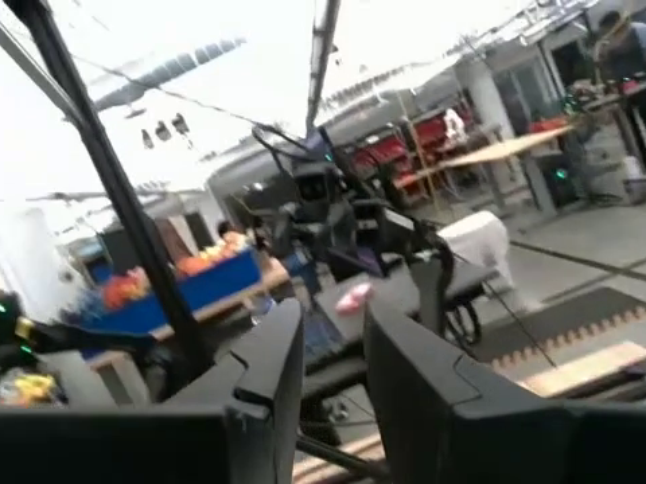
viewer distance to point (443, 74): 5.33 metres
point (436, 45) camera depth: 5.21 metres
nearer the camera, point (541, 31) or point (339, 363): point (339, 363)
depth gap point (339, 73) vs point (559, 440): 5.10 metres
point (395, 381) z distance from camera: 0.08 metres
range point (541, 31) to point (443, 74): 1.16 metres
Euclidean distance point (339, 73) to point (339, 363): 4.44 metres
